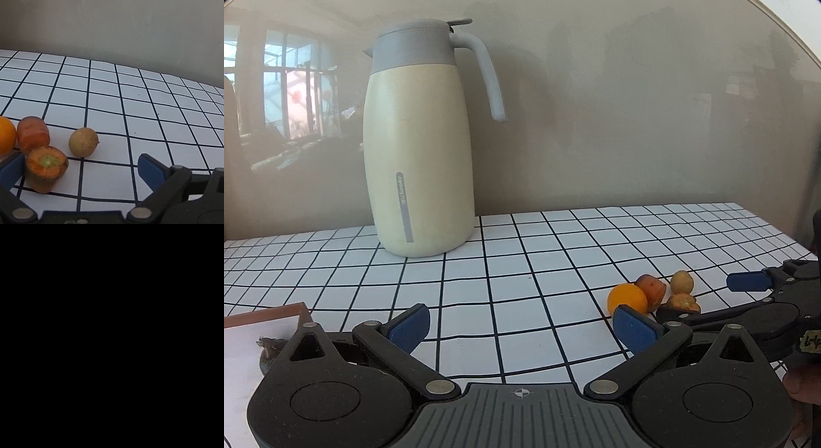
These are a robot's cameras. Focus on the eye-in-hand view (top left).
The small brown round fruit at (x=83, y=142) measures 2.5 cm across.
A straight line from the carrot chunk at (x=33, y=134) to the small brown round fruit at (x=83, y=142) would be 4.3 cm long.
